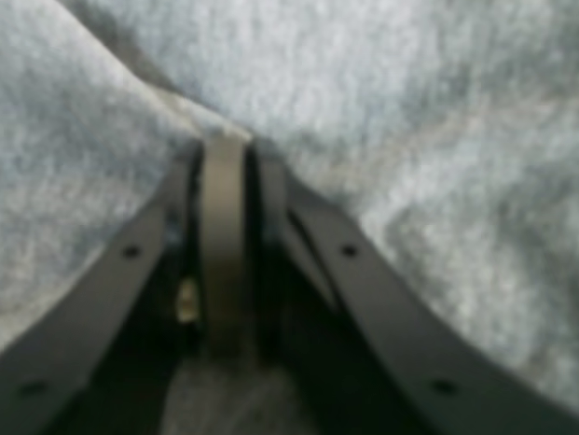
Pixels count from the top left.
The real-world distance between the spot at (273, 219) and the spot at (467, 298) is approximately 4.1 centimetres.
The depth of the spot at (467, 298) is 10.0 centimetres.
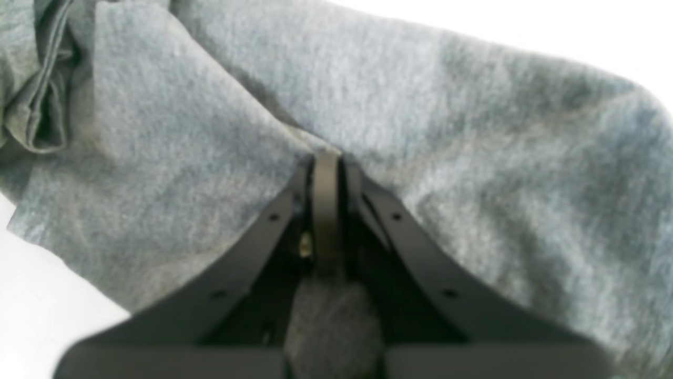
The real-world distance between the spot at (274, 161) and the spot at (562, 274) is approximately 10.5 centimetres.
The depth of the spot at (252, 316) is 6.1 centimetres.
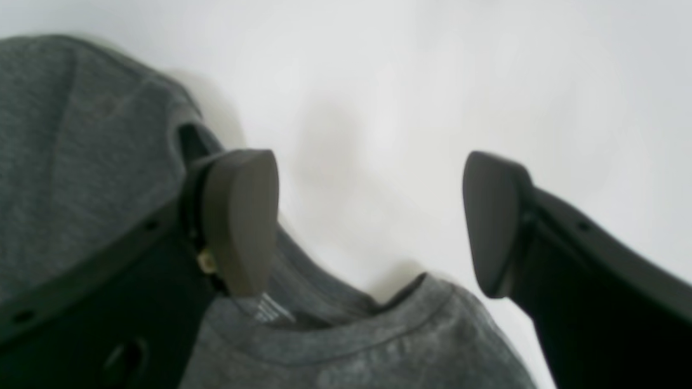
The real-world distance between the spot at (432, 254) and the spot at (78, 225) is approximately 19.8 centimetres.
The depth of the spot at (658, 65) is 20.0 centimetres.
